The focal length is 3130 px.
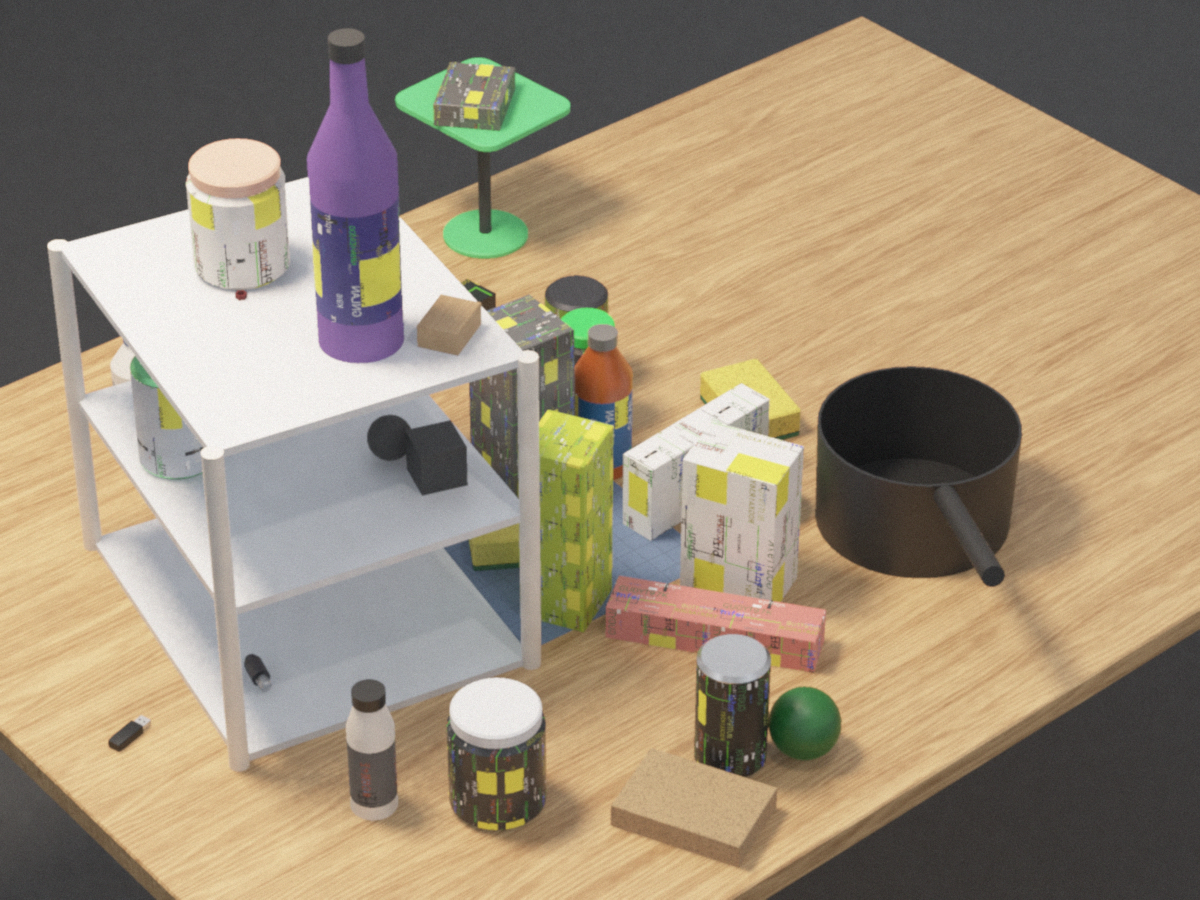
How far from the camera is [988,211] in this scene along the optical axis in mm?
3588

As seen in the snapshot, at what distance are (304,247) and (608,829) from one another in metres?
0.60

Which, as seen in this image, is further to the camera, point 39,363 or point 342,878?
point 39,363

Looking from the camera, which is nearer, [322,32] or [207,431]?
[207,431]

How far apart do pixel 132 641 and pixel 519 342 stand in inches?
18.33

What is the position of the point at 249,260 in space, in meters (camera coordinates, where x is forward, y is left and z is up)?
(2.793, 0.313, 0.169)

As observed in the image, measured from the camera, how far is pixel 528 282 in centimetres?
346.5

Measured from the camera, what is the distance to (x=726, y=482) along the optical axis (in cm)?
292.7

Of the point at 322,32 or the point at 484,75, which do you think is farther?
the point at 322,32

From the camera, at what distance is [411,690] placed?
2.90 m

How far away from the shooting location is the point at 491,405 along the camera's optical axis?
10.057 ft

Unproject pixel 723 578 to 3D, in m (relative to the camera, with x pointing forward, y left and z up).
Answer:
(2.996, -0.118, -0.123)

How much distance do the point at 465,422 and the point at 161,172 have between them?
1.89 m

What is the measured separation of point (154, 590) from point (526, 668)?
37.5 cm

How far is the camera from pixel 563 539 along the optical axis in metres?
2.92

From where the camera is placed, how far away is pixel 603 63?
5.30 m

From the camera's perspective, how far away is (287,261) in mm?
2832
